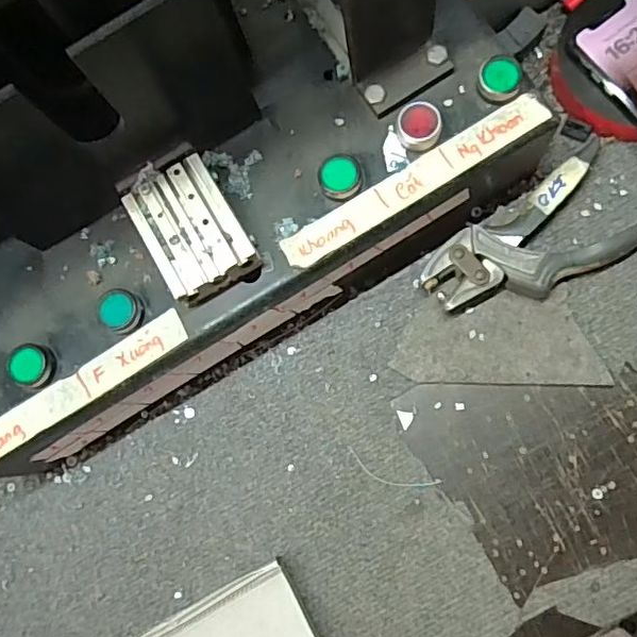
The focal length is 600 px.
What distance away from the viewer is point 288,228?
1.290 ft

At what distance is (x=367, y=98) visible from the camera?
392mm

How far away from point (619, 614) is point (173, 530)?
319 mm

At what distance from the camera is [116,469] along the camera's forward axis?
463 mm

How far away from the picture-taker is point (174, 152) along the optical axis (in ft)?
1.280

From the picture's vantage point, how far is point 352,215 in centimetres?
39.1

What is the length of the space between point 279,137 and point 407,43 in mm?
103

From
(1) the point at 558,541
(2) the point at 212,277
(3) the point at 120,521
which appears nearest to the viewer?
(2) the point at 212,277

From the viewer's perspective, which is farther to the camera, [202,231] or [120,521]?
[120,521]

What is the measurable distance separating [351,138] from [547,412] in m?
0.239

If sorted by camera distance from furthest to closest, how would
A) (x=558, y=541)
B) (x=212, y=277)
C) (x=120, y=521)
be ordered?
(x=120, y=521) > (x=558, y=541) > (x=212, y=277)

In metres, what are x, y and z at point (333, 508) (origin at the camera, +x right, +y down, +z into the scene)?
(0.011, 0.140, 0.437)

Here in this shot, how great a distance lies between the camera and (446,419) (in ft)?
1.441

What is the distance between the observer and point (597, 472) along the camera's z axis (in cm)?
41.9

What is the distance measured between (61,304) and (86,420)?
0.081m

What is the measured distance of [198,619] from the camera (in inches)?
16.14

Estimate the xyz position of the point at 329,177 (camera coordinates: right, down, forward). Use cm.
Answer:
(0.7, -9.1, 38.3)

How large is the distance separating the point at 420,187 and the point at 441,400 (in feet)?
0.516

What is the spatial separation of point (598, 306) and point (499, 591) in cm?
21.6

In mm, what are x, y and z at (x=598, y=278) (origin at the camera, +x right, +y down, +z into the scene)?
(207, -30, 439)

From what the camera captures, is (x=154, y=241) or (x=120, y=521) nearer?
(x=154, y=241)

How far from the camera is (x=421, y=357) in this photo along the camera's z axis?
445 millimetres
